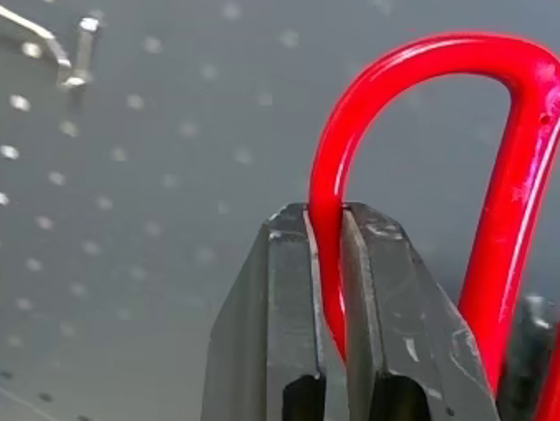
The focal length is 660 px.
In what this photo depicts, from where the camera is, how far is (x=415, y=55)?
0.346ft

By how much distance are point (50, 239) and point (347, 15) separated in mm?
166

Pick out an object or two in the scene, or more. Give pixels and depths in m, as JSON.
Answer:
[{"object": "pegboard", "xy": [249, 7], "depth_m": 0.228}]

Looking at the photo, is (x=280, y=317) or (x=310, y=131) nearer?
(x=280, y=317)

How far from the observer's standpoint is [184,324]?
289mm

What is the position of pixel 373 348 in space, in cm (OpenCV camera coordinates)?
(1.1, 1.7, 8.1)

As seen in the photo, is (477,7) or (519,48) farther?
(477,7)

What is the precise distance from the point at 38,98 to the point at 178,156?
2.52 inches

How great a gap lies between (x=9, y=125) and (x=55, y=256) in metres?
0.062

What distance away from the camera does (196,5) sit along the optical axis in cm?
23.3

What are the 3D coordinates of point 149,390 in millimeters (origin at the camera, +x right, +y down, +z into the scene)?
(-62, 85, 309)

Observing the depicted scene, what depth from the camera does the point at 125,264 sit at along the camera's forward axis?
285 mm

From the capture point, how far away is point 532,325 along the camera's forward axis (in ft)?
0.745

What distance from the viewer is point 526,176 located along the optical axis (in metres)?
0.105

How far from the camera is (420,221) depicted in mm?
241

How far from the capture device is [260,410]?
0.071 metres

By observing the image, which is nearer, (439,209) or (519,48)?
(519,48)

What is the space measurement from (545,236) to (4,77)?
22.1 centimetres
